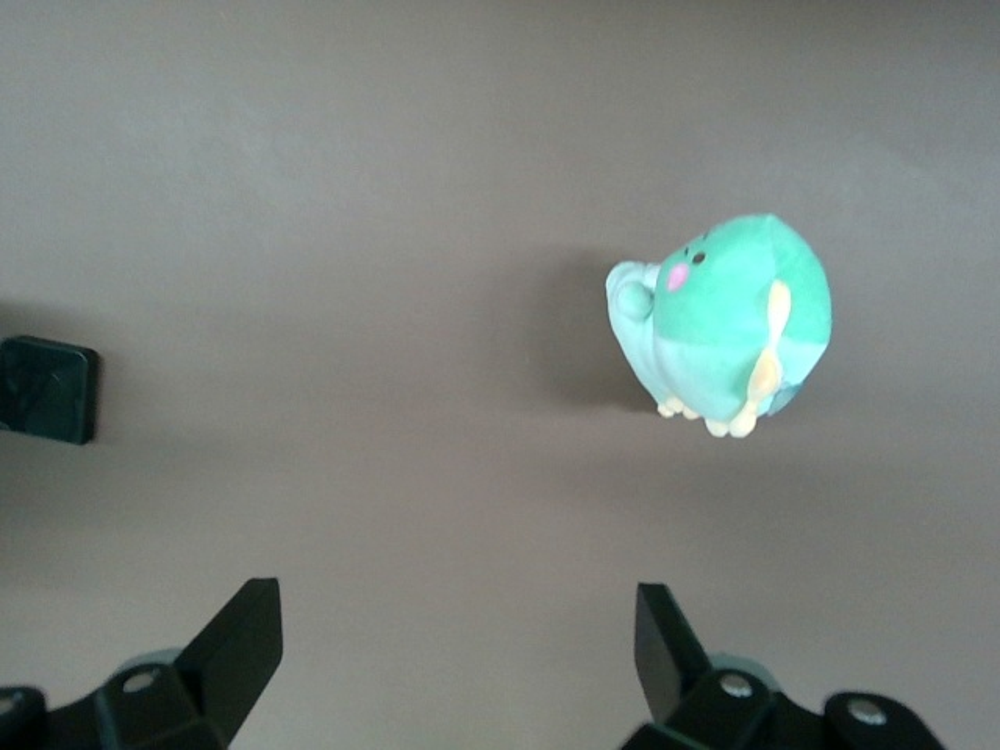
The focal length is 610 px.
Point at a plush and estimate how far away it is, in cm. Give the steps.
Location: (721, 327)
Opposite edges: (694, 239), (763, 415)
Span in the image = √((763 − 694)² + (415 − 239)²) = 189 px
Real span ≈ 11.3 cm
Depth = focal length × real span / span in the image = 610 × 11.3 / 189 = 36.5 cm
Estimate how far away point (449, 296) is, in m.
0.510
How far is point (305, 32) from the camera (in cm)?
46.7
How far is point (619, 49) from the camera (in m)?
0.473
